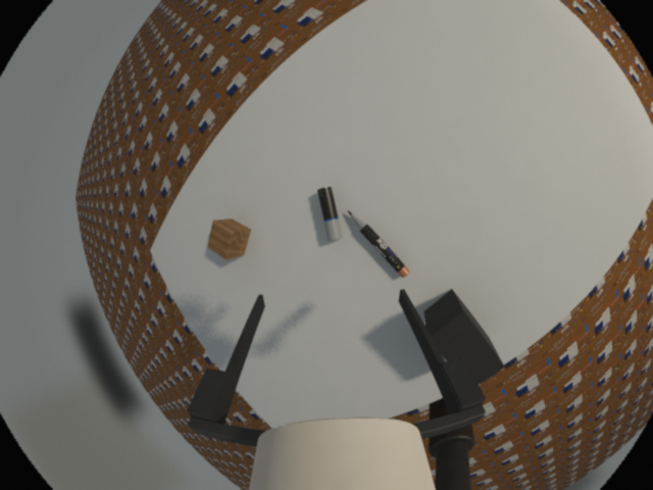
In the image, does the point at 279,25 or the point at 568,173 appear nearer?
the point at 568,173

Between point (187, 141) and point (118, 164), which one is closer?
point (187, 141)

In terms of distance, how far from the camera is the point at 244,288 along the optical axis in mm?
355

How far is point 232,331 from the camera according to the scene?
0.39 meters

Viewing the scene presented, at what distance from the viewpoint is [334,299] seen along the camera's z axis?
304mm

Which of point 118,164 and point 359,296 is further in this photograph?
point 118,164

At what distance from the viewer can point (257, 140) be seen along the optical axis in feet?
1.01

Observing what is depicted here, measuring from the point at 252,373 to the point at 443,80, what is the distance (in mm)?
579

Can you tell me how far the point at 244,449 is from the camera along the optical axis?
1617mm

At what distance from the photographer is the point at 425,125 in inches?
9.10

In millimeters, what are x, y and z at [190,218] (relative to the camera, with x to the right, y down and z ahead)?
(-260, -50, 381)

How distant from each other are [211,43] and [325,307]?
6.204 feet

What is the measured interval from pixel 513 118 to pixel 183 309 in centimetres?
68.8

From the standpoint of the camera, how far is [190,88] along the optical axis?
44.71 inches

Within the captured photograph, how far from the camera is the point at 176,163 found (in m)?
1.24

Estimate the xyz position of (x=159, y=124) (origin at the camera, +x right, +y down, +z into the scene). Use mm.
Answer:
(-1321, -958, 1287)

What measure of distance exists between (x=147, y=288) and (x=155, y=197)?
861mm
